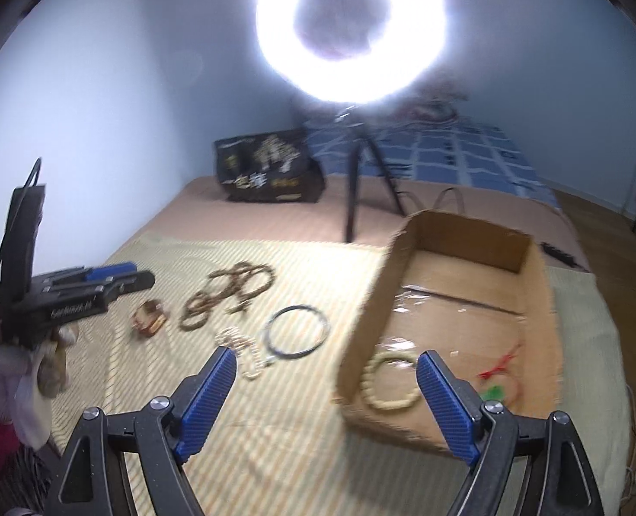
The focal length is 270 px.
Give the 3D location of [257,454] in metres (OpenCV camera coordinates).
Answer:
(-0.055, 0.171, 0.182)

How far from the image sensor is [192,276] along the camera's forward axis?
1.289ft

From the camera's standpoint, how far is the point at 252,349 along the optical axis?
0.272m

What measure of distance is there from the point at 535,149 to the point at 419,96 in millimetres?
937

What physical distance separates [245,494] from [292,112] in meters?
1.333

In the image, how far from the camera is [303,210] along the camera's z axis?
1.655 ft

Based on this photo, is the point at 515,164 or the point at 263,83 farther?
the point at 263,83

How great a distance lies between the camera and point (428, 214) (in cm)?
31.7

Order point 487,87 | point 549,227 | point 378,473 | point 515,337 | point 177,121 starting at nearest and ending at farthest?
1. point 378,473
2. point 515,337
3. point 549,227
4. point 177,121
5. point 487,87

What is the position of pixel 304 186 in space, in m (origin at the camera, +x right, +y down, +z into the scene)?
(-0.026, -0.138, 0.498)

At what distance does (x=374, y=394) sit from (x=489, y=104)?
5.409 feet

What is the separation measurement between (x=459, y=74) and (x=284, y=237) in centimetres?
103.6

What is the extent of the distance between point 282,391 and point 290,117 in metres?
1.222

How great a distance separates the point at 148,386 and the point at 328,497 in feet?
0.781

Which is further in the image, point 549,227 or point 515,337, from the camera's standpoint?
point 549,227

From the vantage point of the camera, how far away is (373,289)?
23.2 centimetres

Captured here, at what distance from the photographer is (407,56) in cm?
22.5

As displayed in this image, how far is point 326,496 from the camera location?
146mm

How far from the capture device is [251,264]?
38.5cm

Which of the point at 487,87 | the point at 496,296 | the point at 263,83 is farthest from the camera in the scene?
the point at 487,87

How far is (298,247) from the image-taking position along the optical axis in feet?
1.322

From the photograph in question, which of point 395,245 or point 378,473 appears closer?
point 378,473

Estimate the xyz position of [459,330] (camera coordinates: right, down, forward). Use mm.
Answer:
(149, 74, 243)
